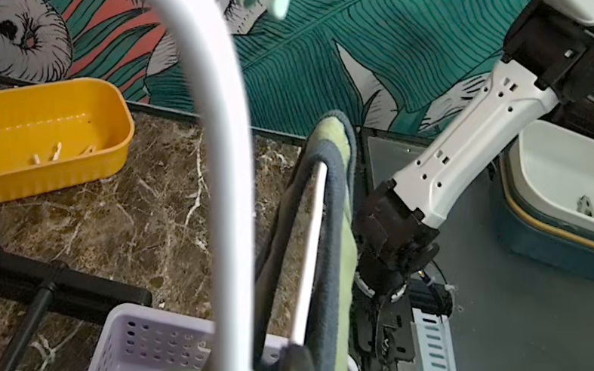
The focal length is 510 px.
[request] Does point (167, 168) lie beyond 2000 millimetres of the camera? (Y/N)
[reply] N.
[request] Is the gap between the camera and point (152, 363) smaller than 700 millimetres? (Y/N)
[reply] Y.
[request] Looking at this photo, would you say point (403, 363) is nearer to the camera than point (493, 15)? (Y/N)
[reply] Y.
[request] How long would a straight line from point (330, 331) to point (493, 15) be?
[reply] 806 millimetres.
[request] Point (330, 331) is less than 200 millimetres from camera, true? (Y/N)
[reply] Y.
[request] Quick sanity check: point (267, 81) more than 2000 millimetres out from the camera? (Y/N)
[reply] N.
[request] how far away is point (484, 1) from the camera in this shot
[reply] 784 millimetres.
